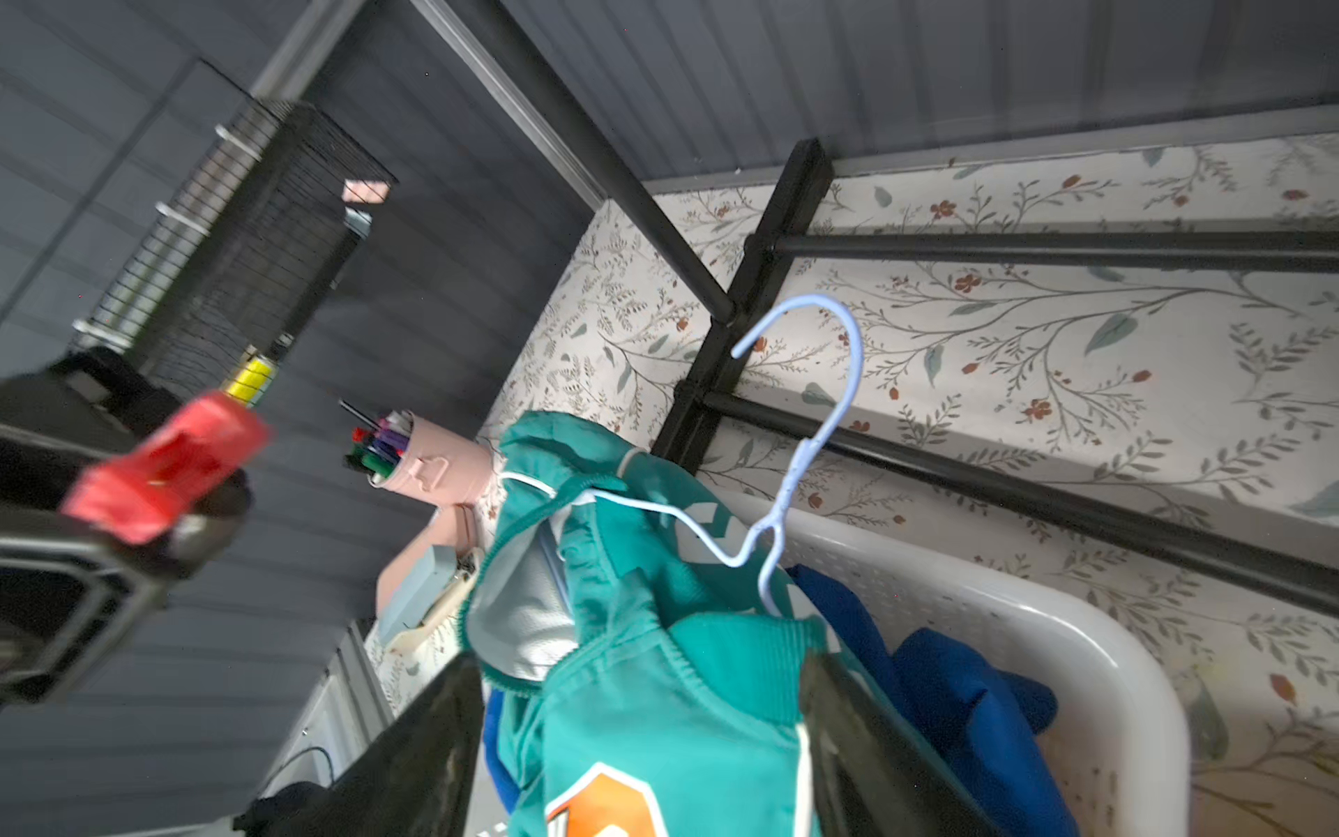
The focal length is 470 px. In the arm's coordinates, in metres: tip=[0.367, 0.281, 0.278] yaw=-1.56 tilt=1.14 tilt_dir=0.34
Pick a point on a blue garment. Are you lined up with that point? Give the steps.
Blue garment: at (963, 709)
Spot straight below the gripper: (783, 701)
Gap right in the image ≈ 0.041 m
Gap up in the image ≈ 0.002 m
Image right, in the arm's axes = (cos(yaw), sin(yaw)) = (cos(-1.56), sin(-1.56)) = (0.011, -1.000)
Image up, in the arm's axes = (-sin(yaw), cos(yaw)) = (1.000, 0.011)
Move = gap right × image right + gap up × image up = 0.041 × (0.011, -1.000) + 0.002 × (1.000, 0.011) = (0.002, -0.041) m
New position = tip + move = (0.367, 0.281) + (0.002, -0.041) = (0.369, 0.240) m
Length of the move = √(0.002² + (-0.041)²) = 0.041 m
Lined up (within 0.02 m)? 0.041 ≥ 0.02, so no
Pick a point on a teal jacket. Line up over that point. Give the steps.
Teal jacket: at (653, 709)
Spot straight below the gripper: (783, 701)
Gap right in the image ≈ -0.054 m
Gap up in the image ≈ 0.000 m
Image right, in the arm's axes = (cos(yaw), sin(yaw)) = (cos(-1.56), sin(-1.56)) = (0.011, -1.000)
Image up, in the arm's axes = (-sin(yaw), cos(yaw)) = (1.000, 0.011)
Move = gap right × image right + gap up × image up = -0.054 × (0.011, -1.000) + 0.000 × (1.000, 0.011) = (-0.001, 0.054) m
New position = tip + move = (0.367, 0.281) + (-0.001, 0.054) = (0.366, 0.335) m
Length of the move = √((-0.001)² + 0.054²) = 0.054 m
Lined up before the move (within 0.02 m)? 0.054 ≥ 0.02, so no
